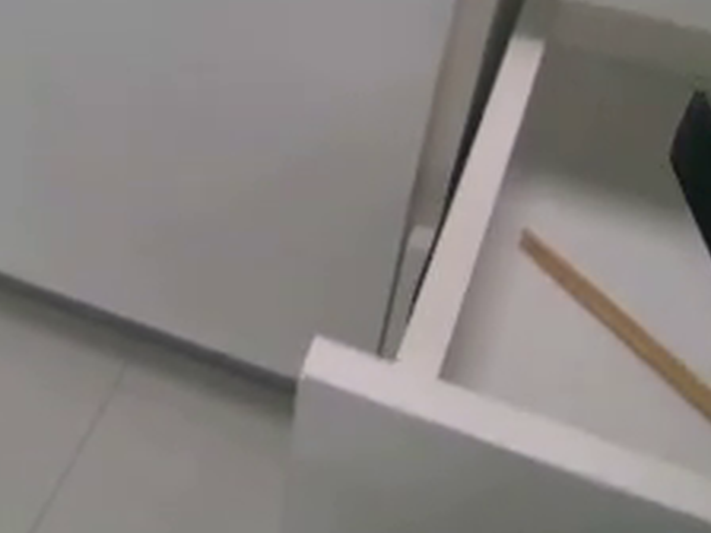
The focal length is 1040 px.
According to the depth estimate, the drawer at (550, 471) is 367 millimetres from the camera.
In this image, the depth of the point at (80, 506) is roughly 837 millimetres.
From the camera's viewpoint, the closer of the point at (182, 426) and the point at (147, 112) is the point at (147, 112).
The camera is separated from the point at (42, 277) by 827 millimetres.
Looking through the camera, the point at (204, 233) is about 722 millimetres away.
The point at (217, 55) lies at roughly 594 millimetres from the camera.
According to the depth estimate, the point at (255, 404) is 905 millimetres from the camera.
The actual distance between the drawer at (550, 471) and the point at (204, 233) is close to 406 millimetres.
